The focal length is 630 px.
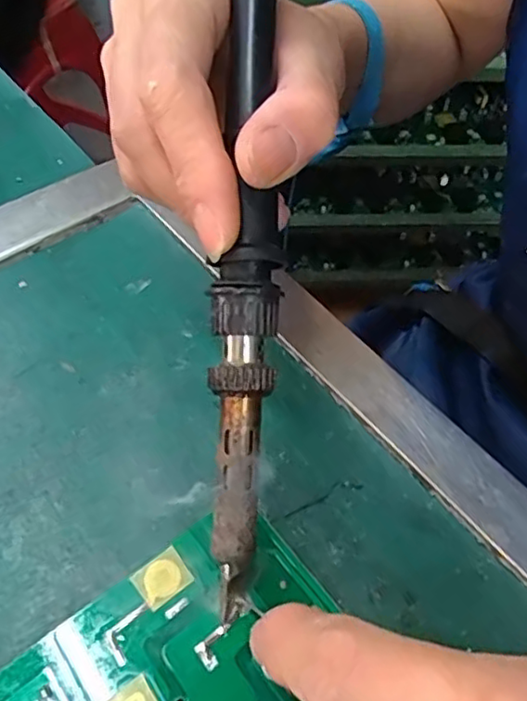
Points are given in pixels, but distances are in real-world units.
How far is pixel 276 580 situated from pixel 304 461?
5.3 cm

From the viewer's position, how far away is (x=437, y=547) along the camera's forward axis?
0.212m

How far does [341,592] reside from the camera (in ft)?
0.671

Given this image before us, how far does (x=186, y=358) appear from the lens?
0.832ft

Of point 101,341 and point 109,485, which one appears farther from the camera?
point 101,341

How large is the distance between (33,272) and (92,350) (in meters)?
0.052

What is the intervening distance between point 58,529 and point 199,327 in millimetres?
92

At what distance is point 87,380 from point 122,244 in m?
0.072

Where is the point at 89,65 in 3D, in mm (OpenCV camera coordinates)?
(-321, -527, 1133)

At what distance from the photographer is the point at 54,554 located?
0.211 metres

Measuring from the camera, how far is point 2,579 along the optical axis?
20.7 centimetres

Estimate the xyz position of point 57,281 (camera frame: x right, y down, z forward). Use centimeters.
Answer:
(-9.0, -3.1, 27.6)

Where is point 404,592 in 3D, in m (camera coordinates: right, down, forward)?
(0.045, 0.076, 0.204)

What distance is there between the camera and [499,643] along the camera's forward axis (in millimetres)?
195

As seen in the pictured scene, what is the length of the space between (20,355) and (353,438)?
0.134 metres

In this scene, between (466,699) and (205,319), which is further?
(205,319)

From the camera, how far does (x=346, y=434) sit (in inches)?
9.26

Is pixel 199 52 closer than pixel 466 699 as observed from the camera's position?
No

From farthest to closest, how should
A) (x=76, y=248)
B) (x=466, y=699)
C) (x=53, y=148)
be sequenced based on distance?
(x=53, y=148), (x=76, y=248), (x=466, y=699)

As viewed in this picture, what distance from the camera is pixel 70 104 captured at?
4.741ft

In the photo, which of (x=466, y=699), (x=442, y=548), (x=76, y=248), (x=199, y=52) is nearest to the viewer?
(x=466, y=699)

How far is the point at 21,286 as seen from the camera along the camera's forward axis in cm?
27.4

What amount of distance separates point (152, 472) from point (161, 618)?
0.058 meters
